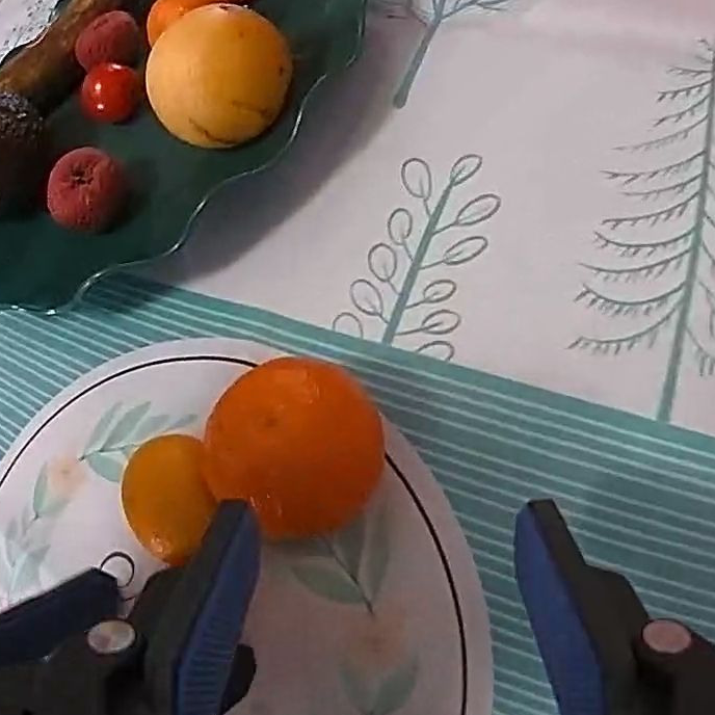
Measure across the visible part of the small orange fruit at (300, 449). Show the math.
True size ≈ 4.3 cm
Endpoints: (228, 389), (366, 504)
Apparent size = sqrt((366 - 228)^2 + (504 - 389)^2) = 180 px
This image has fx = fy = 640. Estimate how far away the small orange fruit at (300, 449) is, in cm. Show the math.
Distance from the camera = focal length * true size / apparent size = 640 * 4.3 / 180 = 15.3 cm
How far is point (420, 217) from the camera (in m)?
0.196
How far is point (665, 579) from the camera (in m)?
0.137
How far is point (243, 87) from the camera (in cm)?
19.7
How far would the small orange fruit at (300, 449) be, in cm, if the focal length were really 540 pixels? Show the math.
Distance from the camera = focal length * true size / apparent size = 540 * 4.3 / 180 = 12.9 cm
